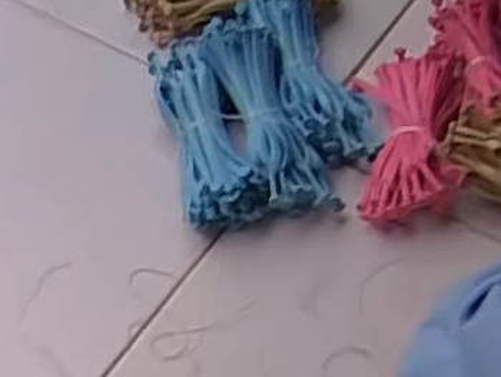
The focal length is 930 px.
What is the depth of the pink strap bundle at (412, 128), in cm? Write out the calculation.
Endpoints: (397, 49), (402, 223)
Actual size ≈ 16.9 cm
Apparent size = √((402 − 397)² + (223 − 49)²) = 174 px
Depth = focal length × actual size / apparent size = 930 × 16.9 / 174 = 90.3 cm
